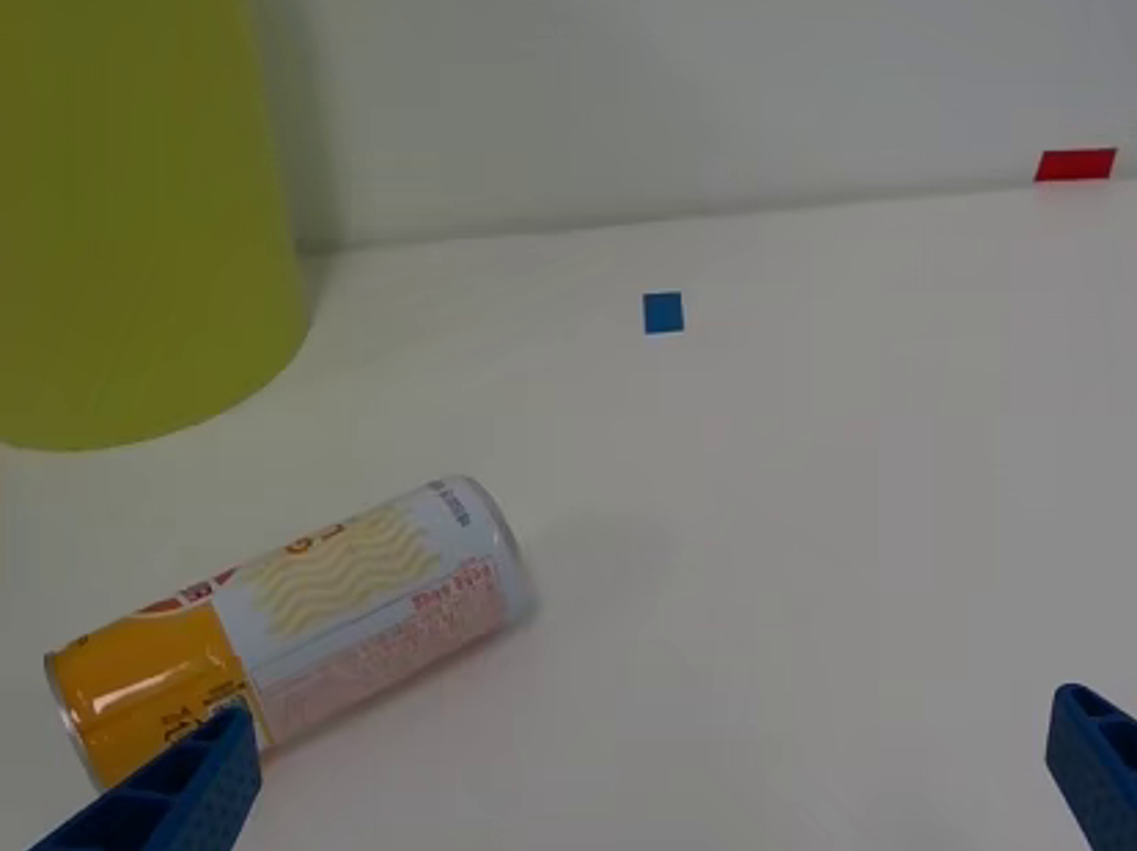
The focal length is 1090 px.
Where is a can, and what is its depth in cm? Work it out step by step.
Pixel: (300, 638)
Opposite edges: (71, 737), (515, 544)
Span in pixels = sqrt((515 - 71)^2 + (737 - 544)^2) = 484 px
Real span: about 13.2 cm
Distance from the camera = focal length * real span / span in pixels = 1090 * 13.2 / 484 = 29.7 cm
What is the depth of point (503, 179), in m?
0.596
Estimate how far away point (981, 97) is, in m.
0.593
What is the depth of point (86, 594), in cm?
39.2
